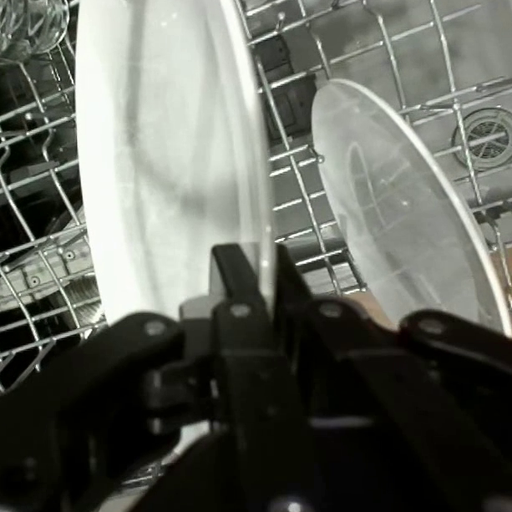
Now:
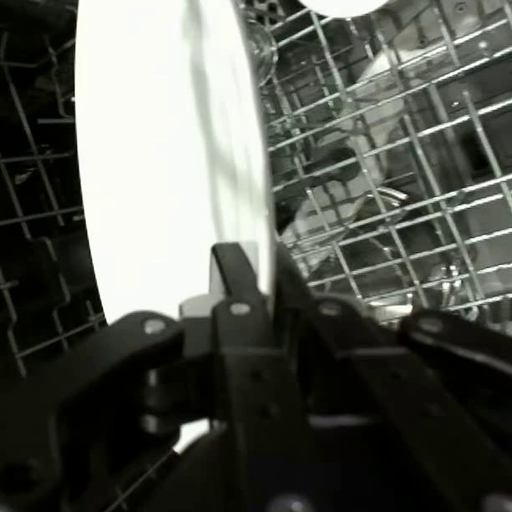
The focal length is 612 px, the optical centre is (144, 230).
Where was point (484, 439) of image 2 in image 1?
on the gripper
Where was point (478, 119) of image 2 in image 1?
[270, 92]
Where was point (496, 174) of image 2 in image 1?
[286, 147]
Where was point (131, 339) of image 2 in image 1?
on the gripper
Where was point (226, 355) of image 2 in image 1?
on the gripper
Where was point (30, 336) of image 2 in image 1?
out of view
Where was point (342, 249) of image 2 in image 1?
hidden
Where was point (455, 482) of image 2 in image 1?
on the gripper
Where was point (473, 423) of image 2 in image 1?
on the gripper
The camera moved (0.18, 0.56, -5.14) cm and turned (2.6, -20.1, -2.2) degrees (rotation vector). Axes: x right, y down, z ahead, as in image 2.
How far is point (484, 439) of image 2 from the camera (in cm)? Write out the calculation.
Same point in image 1: it moves with the camera, so can't triangulate
Estimated depth ≈ 8.3 cm
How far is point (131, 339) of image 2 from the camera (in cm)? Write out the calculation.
Same point in image 1: it moves with the camera, so can't triangulate
Estimated depth ≈ 11.6 cm
